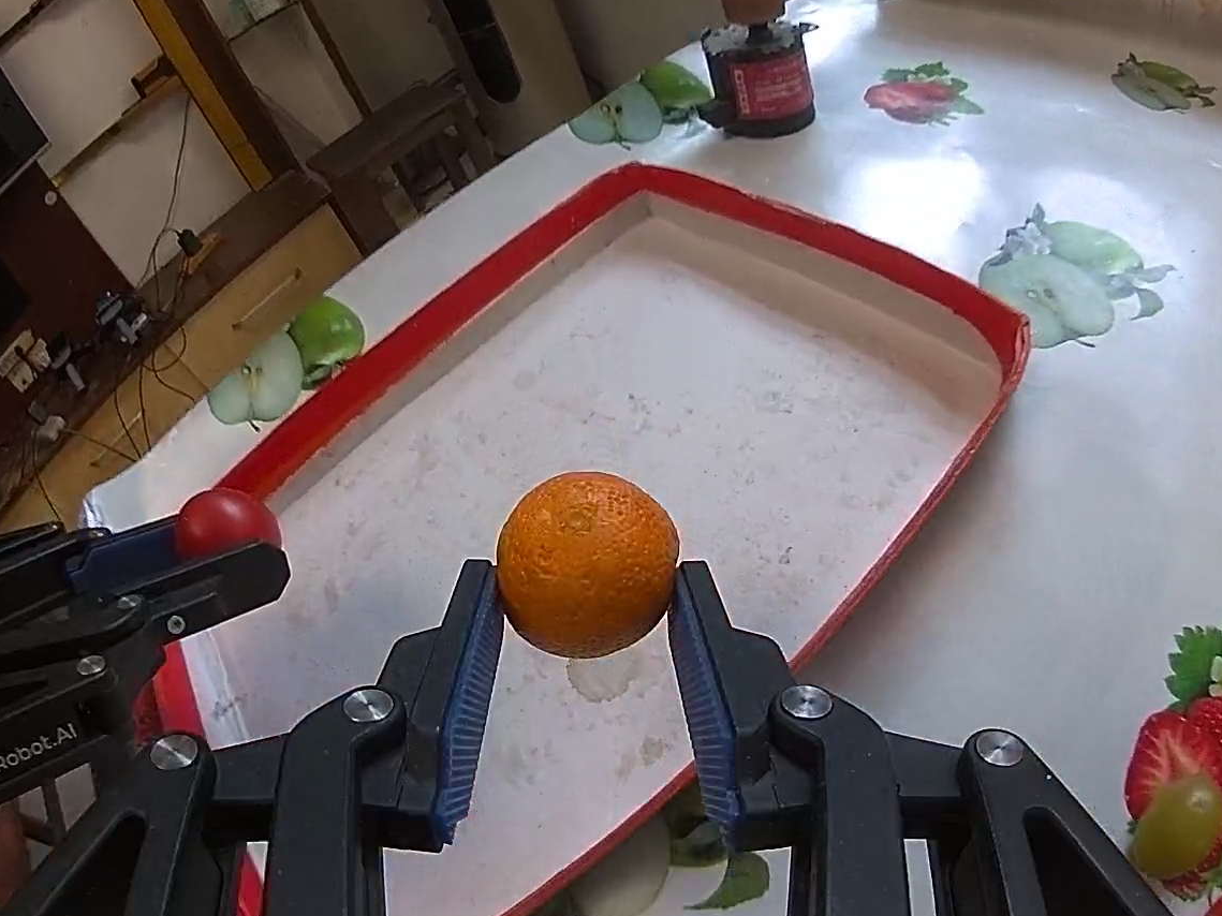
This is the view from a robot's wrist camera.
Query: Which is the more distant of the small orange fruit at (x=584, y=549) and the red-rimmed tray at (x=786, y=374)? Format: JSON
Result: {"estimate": "red-rimmed tray"}
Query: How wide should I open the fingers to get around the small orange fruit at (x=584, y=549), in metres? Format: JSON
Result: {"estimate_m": 0.032}
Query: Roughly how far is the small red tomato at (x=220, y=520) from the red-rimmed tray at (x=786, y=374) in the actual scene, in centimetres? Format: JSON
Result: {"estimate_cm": 19.4}
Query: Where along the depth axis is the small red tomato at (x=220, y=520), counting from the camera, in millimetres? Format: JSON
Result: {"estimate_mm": 172}
